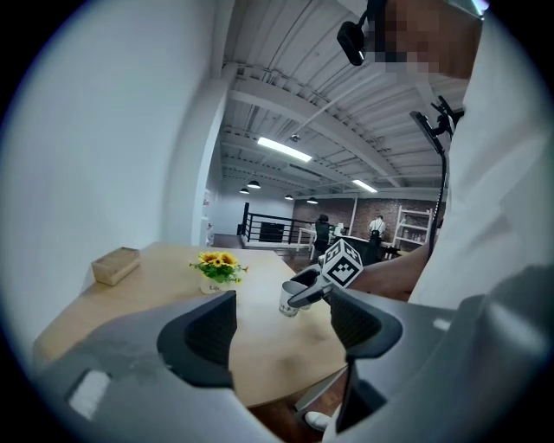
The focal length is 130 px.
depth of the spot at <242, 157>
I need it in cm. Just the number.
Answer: 419.1
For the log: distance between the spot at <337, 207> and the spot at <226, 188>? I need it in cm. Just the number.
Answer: 453.2
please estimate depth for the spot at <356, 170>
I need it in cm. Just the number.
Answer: 366.4
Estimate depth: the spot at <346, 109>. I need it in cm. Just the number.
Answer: 155.2
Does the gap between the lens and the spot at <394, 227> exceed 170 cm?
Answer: yes
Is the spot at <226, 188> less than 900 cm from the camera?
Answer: yes
